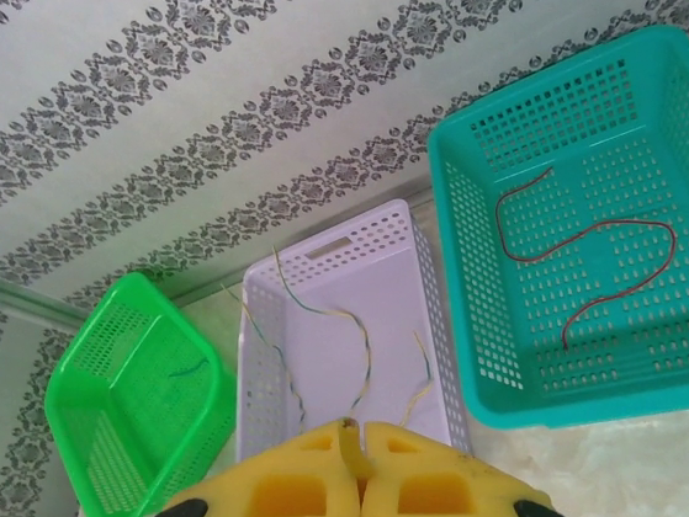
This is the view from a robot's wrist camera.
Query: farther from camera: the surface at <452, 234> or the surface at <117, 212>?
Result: The surface at <117, 212>.
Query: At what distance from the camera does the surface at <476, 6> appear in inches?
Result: ~18.8 inches.
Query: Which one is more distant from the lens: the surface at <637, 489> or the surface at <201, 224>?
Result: The surface at <201, 224>.
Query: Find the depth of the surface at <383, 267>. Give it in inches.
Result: ~25.5 inches.
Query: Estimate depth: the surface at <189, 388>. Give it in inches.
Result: ~29.8 inches.
